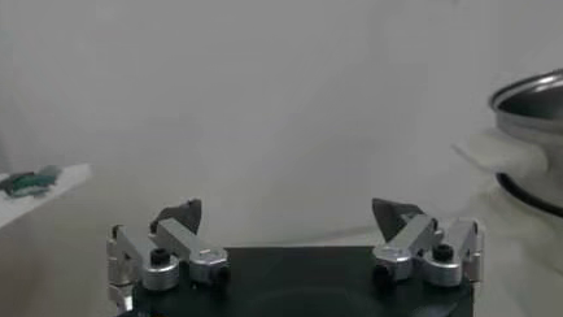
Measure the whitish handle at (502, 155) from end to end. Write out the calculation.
Actual size ≈ 7.0 cm
Edge pixels: (466, 140), (544, 172)
Size in the image = √((544 - 466)² + (172 - 140)²) = 84 px
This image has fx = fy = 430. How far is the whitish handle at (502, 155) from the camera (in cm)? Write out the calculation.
Distance = focal length × actual size / size in the image = 430 × 7.0 / 84 = 35.8 cm
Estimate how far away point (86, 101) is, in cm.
73.7
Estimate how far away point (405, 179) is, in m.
0.671
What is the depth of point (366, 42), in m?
0.648
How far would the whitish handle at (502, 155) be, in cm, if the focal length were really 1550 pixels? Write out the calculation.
Distance = focal length × actual size / size in the image = 1550 × 7.0 / 84 = 129.2 cm
